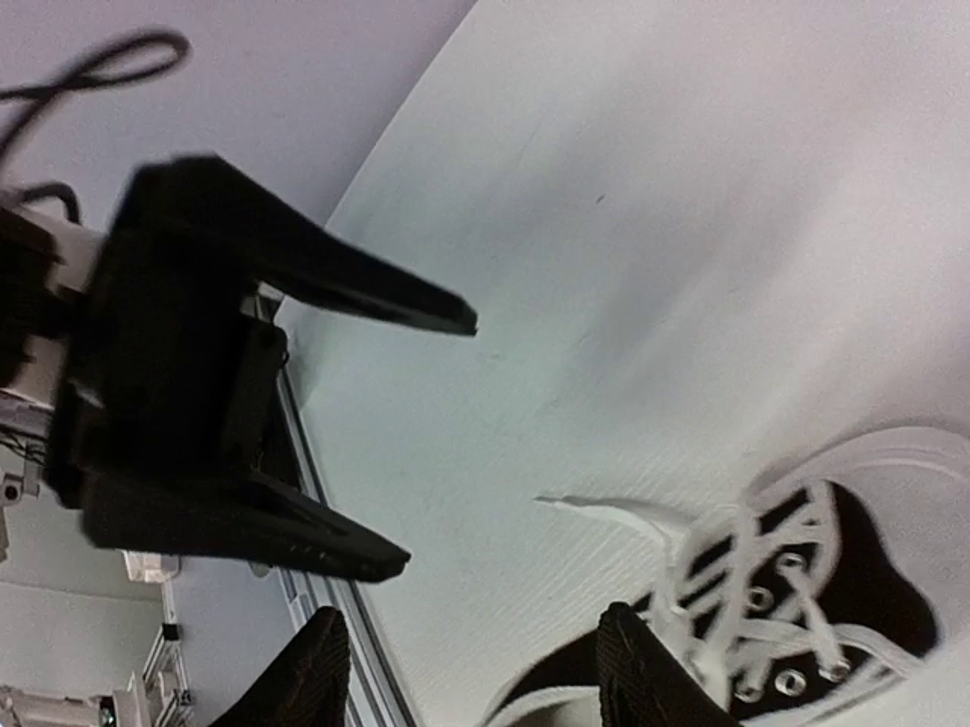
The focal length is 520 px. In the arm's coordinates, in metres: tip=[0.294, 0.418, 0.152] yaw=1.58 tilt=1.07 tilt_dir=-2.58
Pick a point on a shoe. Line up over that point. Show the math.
Shoe: at (796, 609)
Spot straight below the gripper: (684, 587)
Gap right in the image ≈ 0.040 m
Gap up in the image ≈ -0.012 m
Image right, in the arm's axes = (cos(yaw), sin(yaw)) = (cos(1.58), sin(1.58)) = (-0.009, 1.000)
Image up, in the arm's axes = (-sin(yaw), cos(yaw)) = (-1.000, -0.009)
Move = gap right · image right + gap up · image up = 0.040 · (-0.009, 1.000) + (-0.012) · (-1.000, -0.009) = (0.012, 0.040) m
Target = tip + move = (0.294, 0.418) + (0.012, 0.040) = (0.306, 0.458) m
Distance to move = √(0.012² + 0.040²) = 0.042 m
Lined up already (within 0.02 m)? 0.042 ≥ 0.02, so no
